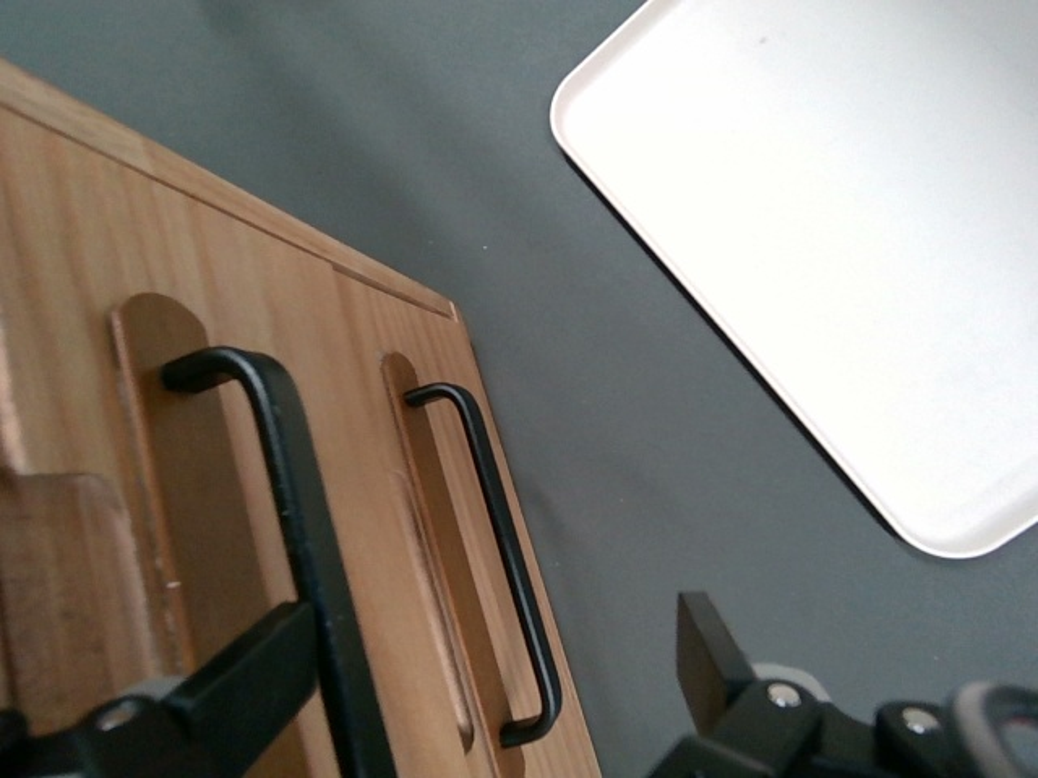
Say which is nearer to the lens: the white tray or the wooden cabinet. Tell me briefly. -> Going with the wooden cabinet.
